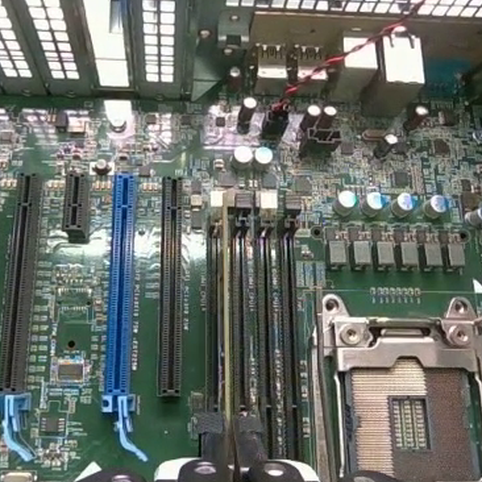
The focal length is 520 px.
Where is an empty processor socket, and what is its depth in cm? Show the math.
Position in the image: (407, 416)
Endpoints: (352, 428), (470, 420)
Apparent size = sqrt((470 - 352)**2 + (428 - 420)**2) = 118 px
Real size ~ 4.9 cm
Depth = focal length * real size / apparent size = 520 * 4.9 / 118 = 21.6 cm
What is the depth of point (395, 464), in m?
0.199
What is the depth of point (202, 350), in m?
0.210
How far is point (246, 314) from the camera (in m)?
0.213
